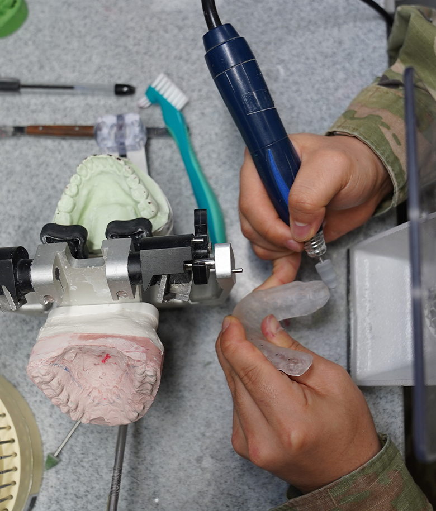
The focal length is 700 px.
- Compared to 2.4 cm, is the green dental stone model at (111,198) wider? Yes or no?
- Yes.
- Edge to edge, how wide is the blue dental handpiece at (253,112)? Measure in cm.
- 2.3 cm.
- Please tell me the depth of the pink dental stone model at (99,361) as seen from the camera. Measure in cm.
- 34.2 cm.
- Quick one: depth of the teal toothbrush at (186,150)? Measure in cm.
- 44.6 cm.
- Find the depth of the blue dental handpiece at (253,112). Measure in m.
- 0.370 m.
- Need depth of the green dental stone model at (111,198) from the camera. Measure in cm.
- 38.8 cm.
